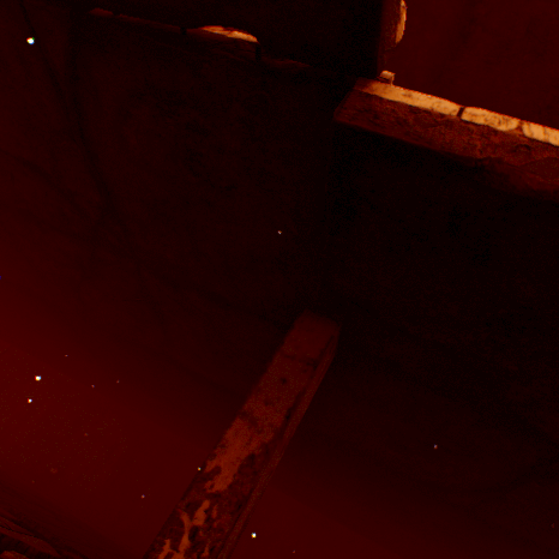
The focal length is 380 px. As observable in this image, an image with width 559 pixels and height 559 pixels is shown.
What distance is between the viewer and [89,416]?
10849 millimetres

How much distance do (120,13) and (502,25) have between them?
365 centimetres

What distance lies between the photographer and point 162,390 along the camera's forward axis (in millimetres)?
8024

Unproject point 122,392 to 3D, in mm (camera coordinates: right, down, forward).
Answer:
(-3944, 2940, 9983)

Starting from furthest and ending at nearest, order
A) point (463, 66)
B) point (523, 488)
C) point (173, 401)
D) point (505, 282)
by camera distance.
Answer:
1. point (173, 401)
2. point (463, 66)
3. point (523, 488)
4. point (505, 282)

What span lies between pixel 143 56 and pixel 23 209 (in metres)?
3.43

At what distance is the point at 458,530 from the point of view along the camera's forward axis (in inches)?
219

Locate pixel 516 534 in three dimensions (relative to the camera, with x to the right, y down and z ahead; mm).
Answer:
(3234, 3483, 4701)

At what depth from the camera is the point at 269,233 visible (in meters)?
3.29

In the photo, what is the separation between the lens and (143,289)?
5165 mm

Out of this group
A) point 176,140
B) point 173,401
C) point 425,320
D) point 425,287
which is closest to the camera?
point 425,287

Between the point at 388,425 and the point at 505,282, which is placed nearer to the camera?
the point at 505,282

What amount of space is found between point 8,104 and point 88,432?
30.5 ft

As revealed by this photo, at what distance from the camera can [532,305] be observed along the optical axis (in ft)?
6.64

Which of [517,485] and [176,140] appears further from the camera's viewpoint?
[517,485]

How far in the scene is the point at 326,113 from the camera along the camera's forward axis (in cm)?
230

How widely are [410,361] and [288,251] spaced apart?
153 cm

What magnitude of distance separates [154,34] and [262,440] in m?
2.80

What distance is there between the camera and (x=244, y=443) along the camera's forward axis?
2.78 m

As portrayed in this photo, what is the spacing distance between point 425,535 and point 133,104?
7881mm

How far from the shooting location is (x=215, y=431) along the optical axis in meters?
8.34

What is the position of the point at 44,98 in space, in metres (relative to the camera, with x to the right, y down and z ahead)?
(-1.87, -1.44, 3.43)

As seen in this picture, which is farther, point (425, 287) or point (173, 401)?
point (173, 401)
